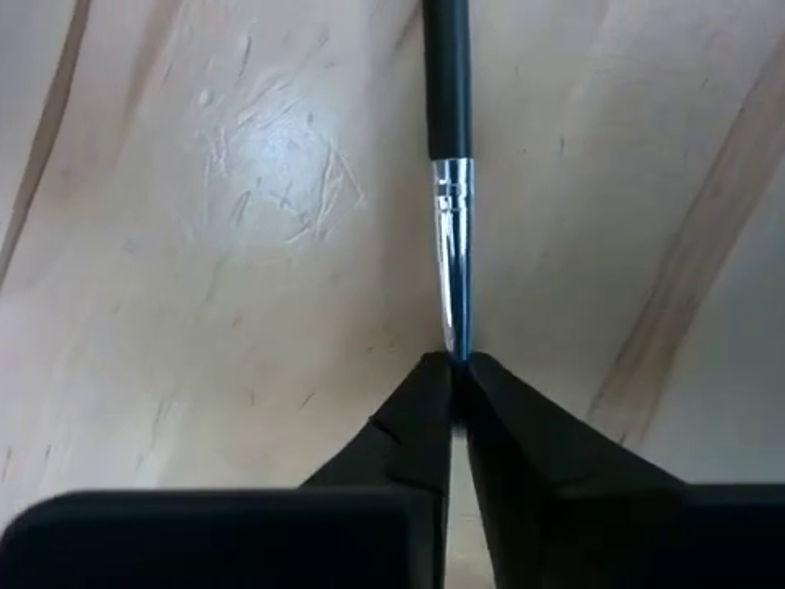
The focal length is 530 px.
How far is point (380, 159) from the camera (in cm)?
9.7
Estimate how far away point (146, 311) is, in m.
0.102
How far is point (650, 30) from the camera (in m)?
0.094
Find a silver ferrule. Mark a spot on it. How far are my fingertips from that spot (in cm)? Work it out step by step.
Where the fingertips would meet: at (469, 381), depth ~ 10.9 cm
Silver ferrule: at (455, 170), depth ~ 9.3 cm
Forward = object depth - fingertip depth = 9.3 - 10.9 = -1.6 cm
Right of the fingertips ~ -0.4 cm
Down from the fingertips ~ -3.9 cm
Distance = sqrt(forward**2 + right**2 + down**2) = sqrt((-1.6)**2 + (-0.4)**2 + (-3.9)**2) = 4.2 cm
